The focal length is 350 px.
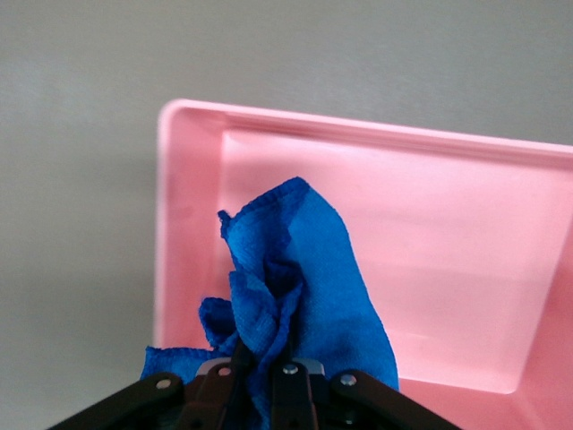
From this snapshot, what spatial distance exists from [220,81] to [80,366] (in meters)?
0.335

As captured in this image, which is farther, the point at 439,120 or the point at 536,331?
the point at 536,331

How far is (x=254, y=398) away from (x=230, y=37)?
27.1 cm

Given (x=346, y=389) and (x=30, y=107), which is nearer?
(x=346, y=389)

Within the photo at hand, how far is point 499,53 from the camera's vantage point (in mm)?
269

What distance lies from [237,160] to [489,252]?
234 mm

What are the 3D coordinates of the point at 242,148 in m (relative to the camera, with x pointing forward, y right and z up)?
(0.299, -0.040, 0.059)

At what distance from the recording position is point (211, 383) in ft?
0.359

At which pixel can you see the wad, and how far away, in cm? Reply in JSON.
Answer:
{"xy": [296, 278], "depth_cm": 13.6}

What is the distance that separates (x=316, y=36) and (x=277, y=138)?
0.087m

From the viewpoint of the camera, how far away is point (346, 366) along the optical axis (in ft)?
0.418

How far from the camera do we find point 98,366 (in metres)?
0.371

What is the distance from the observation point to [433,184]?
11.48 inches

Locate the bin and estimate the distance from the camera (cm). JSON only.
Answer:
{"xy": [466, 259], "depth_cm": 30.4}

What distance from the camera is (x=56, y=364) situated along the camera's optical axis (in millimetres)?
375

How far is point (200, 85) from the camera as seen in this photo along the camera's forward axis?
0.964ft

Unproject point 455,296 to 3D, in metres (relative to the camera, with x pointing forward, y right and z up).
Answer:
(0.313, 0.151, -0.073)

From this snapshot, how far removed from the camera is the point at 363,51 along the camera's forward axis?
0.277 meters

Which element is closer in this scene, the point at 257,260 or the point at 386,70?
the point at 257,260
